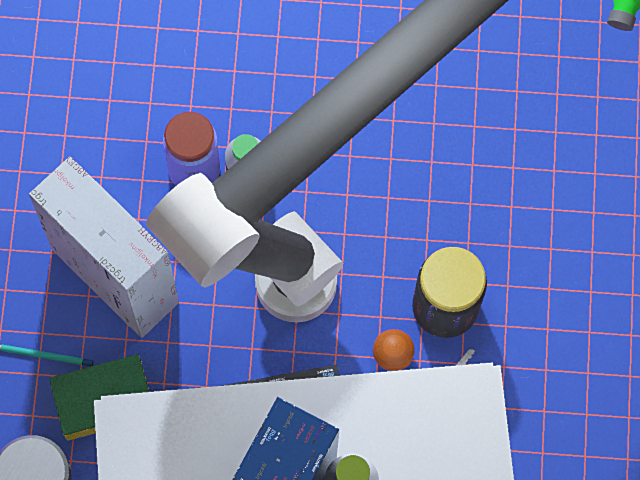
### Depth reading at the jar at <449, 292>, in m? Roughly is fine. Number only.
2.2

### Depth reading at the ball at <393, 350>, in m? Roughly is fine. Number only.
2.3

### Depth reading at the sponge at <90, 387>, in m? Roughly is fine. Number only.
2.3

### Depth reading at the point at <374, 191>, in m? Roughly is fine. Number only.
2.4

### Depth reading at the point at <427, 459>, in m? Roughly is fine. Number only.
1.9

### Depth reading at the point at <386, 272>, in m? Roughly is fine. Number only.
2.3

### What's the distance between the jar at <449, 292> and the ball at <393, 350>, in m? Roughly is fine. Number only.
0.1

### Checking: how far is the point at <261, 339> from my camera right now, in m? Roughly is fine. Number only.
2.3

